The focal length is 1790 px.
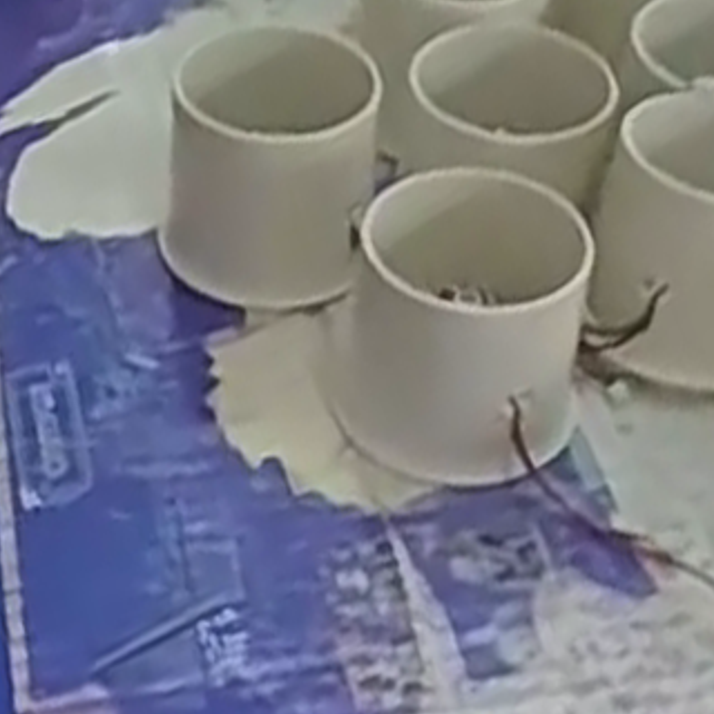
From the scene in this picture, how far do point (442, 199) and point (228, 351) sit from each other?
0.216ft

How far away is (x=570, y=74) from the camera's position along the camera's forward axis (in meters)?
0.478

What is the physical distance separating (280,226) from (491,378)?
7.6cm

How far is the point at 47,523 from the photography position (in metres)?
0.396

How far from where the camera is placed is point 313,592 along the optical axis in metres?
0.380

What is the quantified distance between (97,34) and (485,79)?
13.2 cm

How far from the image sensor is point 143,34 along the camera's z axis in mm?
540

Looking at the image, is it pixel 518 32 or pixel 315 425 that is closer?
pixel 315 425

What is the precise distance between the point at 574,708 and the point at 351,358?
10.3 cm

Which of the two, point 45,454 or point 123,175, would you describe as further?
point 123,175

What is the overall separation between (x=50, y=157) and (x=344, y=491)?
14.9 centimetres

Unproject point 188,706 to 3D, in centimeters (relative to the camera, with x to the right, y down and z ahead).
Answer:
(-3.4, 7.1, 35.8)

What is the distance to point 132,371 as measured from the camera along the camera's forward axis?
429 mm

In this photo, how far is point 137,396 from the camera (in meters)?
0.424

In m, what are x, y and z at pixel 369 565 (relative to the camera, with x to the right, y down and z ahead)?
(0.003, 0.045, 0.387)

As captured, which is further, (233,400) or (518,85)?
(518,85)

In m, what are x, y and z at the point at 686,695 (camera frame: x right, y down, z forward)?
(0.067, 0.069, 0.369)

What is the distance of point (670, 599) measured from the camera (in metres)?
0.385

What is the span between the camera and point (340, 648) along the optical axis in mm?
371

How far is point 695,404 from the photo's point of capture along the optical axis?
43.4cm

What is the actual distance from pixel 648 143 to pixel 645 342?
48mm
